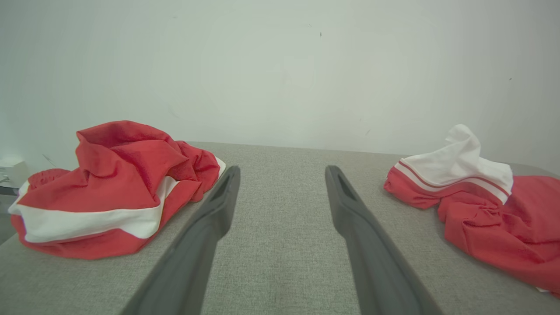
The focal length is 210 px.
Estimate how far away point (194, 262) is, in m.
0.06
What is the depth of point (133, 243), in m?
0.22
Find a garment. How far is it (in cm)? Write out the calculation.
Location: (92, 211)
Edge pixels: (76, 153), (154, 236)
Size in the image = √((154 - 76)² + (236 - 153)²) = 114 px
Physical size ≈ 11.1 cm
Depth = focal length × physical size / size in the image = 210 × 11.1 / 114 = 20.4 cm
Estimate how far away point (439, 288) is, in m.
0.21
